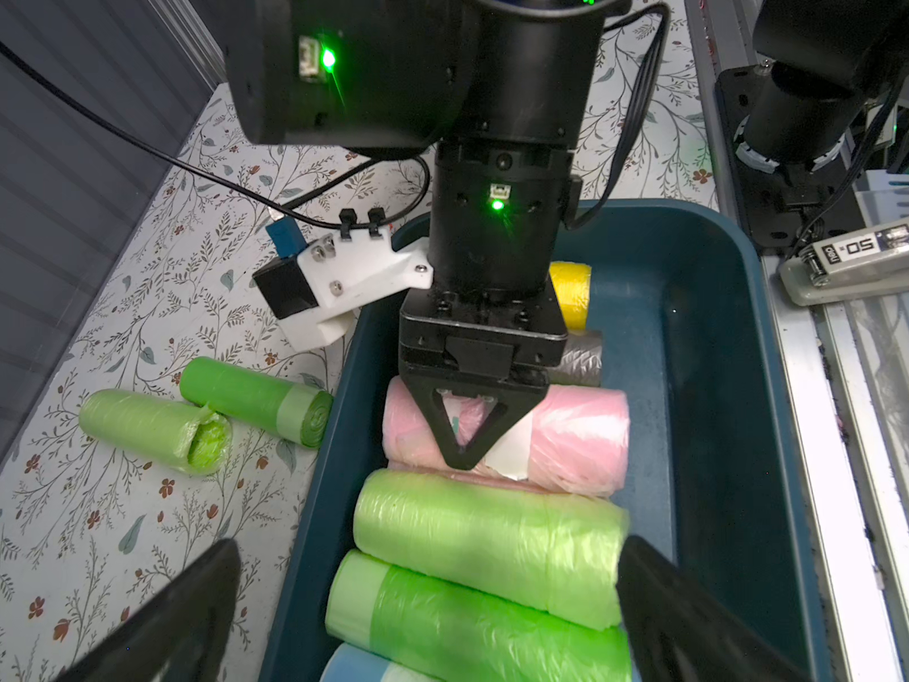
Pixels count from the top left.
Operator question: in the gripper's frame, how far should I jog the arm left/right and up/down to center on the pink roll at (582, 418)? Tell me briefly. You'd move 8.0 cm to the right and 3.3 cm down.
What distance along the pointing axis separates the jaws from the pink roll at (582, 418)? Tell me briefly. Approximately 9.4 cm.
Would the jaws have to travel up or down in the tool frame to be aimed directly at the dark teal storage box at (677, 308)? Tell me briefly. Move the gripper down.
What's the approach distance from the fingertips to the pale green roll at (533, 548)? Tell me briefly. It's 5.4 cm.
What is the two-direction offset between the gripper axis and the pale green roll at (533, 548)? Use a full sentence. Move the gripper 5.0 cm to the right and 7.1 cm down.
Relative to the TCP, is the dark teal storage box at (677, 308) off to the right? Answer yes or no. Yes.
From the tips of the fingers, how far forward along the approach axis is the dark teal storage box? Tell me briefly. 20.1 cm.
